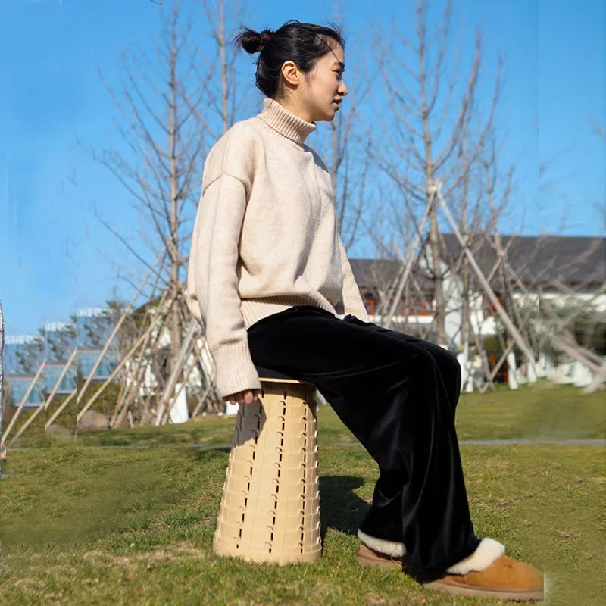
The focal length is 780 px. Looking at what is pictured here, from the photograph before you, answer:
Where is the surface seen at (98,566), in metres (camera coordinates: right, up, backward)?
(-0.41, -0.53, -1.58)

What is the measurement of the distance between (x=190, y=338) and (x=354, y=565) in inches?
173

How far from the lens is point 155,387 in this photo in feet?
20.2

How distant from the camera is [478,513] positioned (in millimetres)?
2111

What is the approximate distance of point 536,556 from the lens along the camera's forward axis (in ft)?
4.90

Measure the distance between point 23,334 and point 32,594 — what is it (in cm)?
56

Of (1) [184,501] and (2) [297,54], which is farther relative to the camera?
(1) [184,501]

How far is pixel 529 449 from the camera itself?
265cm

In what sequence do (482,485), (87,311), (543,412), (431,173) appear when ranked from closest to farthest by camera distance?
(543,412) → (482,485) → (87,311) → (431,173)

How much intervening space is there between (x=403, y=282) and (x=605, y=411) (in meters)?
5.63

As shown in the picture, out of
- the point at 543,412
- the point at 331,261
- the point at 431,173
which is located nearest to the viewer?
the point at 543,412

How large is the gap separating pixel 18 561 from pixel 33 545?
3.4 inches

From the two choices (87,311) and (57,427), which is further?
(87,311)

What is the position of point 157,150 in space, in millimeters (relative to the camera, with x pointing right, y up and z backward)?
(-989, 1035, -5312)

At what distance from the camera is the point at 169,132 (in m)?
5.33

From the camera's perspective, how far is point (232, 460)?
172 cm

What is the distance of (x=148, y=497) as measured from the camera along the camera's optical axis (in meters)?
2.22

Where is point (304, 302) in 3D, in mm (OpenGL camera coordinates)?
(2, 1, -1678)

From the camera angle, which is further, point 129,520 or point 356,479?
point 356,479

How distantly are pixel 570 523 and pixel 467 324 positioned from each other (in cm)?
616

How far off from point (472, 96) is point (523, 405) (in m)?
4.30

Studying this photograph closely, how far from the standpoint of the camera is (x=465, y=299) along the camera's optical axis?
7.27 m

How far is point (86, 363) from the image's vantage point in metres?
4.72
